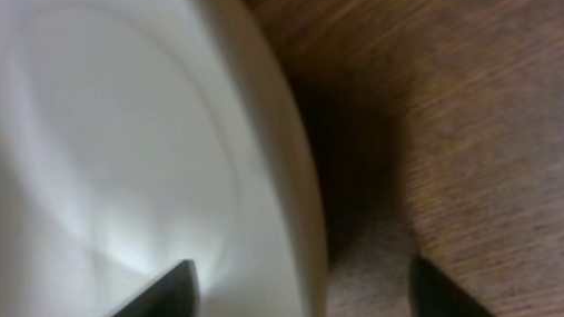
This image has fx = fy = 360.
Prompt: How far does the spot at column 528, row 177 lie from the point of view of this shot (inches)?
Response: 3.1

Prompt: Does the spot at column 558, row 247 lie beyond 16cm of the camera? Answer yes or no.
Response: No.

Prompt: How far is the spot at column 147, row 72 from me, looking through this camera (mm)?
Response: 101

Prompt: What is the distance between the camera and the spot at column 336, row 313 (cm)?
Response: 11.5

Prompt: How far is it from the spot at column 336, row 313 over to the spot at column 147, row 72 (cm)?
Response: 9.2

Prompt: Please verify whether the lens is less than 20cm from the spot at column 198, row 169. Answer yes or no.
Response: Yes.

